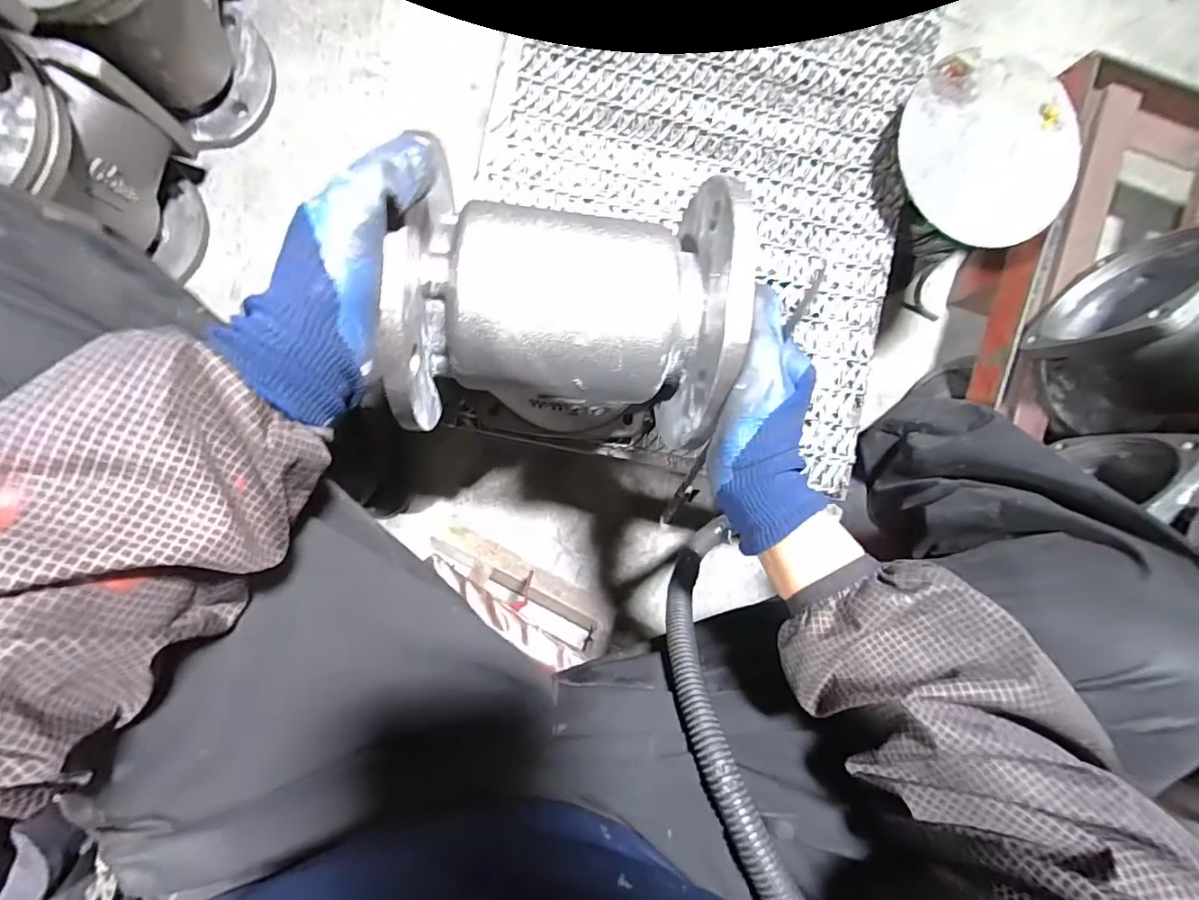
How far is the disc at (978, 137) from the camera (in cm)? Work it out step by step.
Opposite edges: (985, 52), (985, 249)
Real size ≈ 17.1 cm
Size in the image = 249 - 52 = 197 px
Focal length ≈ 520 px
Distance from the camera = focal length * real size / size in the image = 520 * 17.1 / 197 = 45.1 cm
